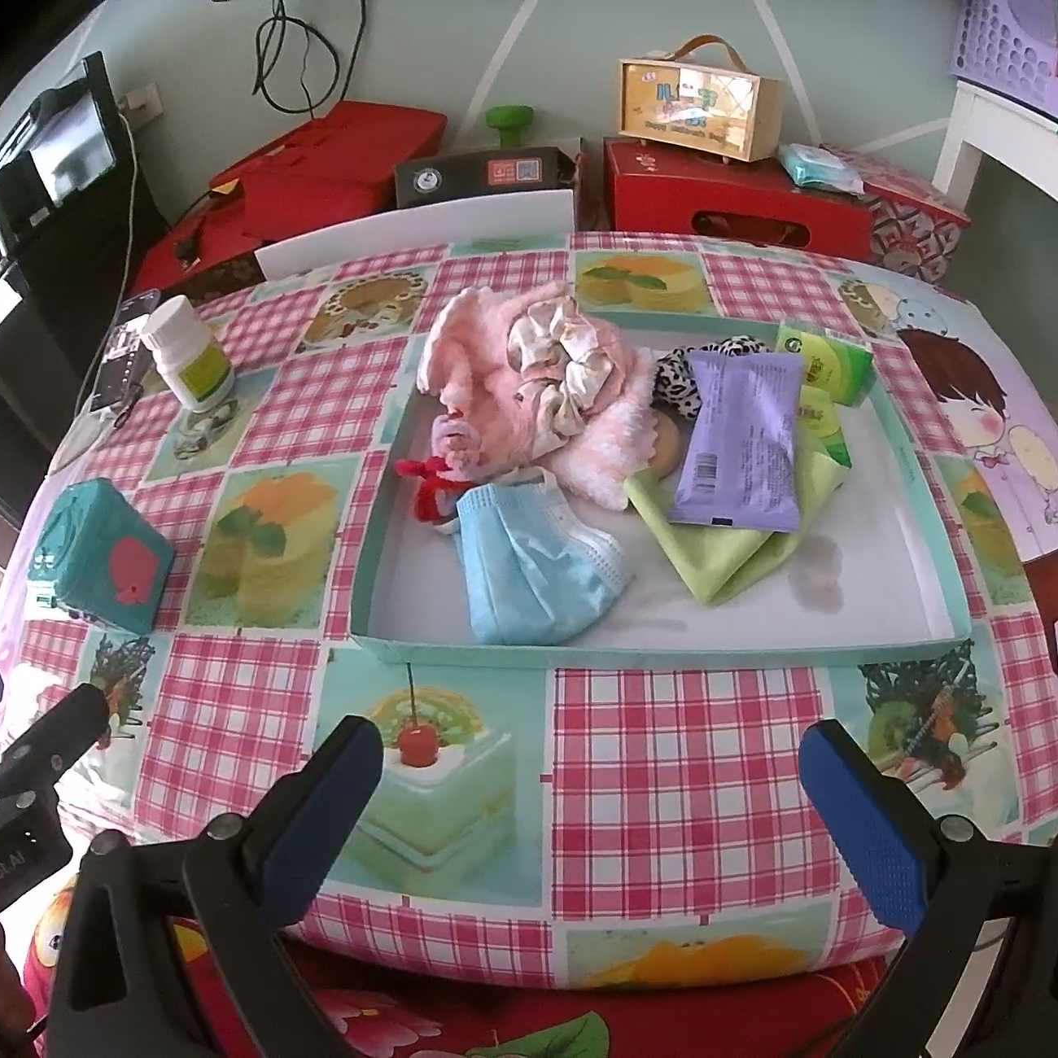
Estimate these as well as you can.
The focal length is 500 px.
1. Is a rightward move in the image the correct choice for getting from the red bow to the white pill bottle @ x=187, y=351?
no
2. If a person has spotted the blue face mask, is looking leftward in the picture the right advice for finding the white pill bottle @ x=187, y=351?
yes
3. Seen by the camera, which item is not farther right, the purple packet @ x=741, y=440 or the satin scrunchie?
the satin scrunchie
4. I want a half-size crop that excludes the purple packet @ x=741, y=440. Which half do I discard, left or right?
right
